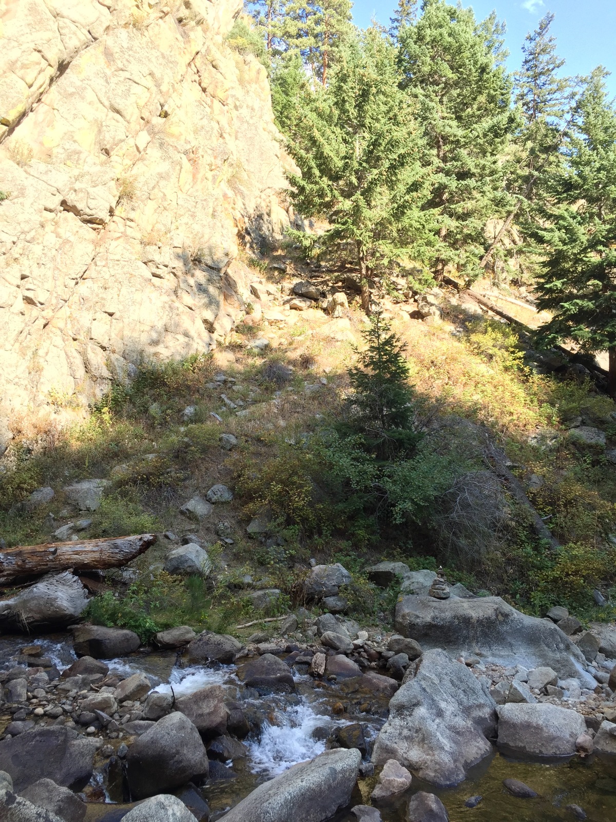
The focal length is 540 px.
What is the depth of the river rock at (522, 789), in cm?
509.4
